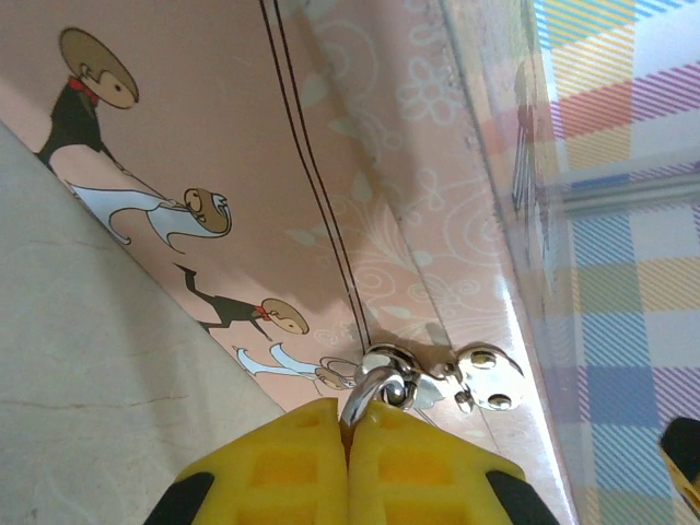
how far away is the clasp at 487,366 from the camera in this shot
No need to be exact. 8 cm
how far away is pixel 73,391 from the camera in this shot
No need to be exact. 9 cm
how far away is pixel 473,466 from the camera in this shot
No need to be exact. 6 cm
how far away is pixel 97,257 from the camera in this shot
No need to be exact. 10 cm
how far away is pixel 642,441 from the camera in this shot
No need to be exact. 61 cm
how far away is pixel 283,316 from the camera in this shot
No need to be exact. 9 cm
